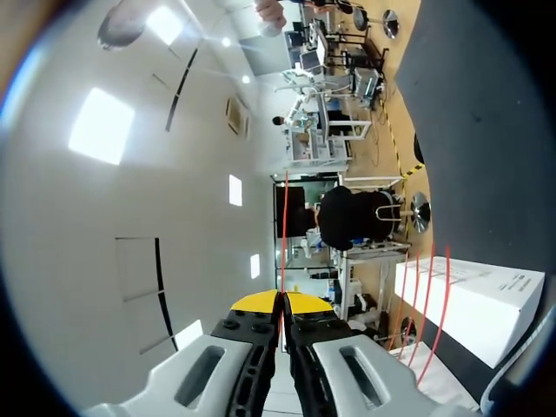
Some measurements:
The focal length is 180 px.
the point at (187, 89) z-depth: 196.3 cm
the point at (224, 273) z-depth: 310.1 cm
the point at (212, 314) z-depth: 252.6 cm
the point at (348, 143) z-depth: 421.3 cm
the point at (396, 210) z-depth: 125.0 cm
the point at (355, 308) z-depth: 277.0 cm
